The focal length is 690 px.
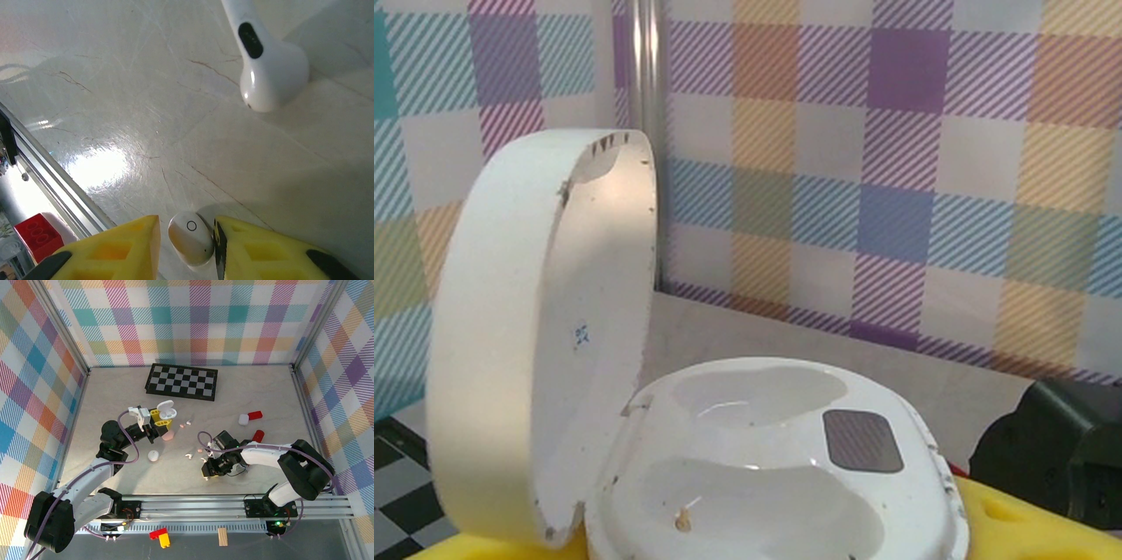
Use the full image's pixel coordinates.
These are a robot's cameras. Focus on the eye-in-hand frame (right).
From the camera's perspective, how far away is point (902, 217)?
80.3 centimetres

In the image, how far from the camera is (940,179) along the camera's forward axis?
2.522 feet

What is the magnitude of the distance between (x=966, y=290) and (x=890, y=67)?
27.1cm

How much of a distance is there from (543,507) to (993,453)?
253 mm

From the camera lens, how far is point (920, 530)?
6.3cm

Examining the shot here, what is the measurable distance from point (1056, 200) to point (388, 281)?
66.6 cm

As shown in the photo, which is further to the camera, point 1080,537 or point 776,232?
point 776,232

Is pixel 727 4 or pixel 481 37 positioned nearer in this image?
pixel 481 37

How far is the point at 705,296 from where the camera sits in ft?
3.205

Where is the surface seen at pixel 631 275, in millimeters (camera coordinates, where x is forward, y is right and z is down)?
(97, -16, -1)

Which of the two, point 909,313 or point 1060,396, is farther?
point 909,313

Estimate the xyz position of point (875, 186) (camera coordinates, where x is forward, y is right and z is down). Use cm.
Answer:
(80.7, 15.2, -11.1)

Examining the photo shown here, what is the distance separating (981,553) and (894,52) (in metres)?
0.752

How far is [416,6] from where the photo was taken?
611 mm

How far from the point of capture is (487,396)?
0.055 meters

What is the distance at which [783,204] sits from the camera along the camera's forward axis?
87.4 cm

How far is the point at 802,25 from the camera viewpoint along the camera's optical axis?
0.790 m
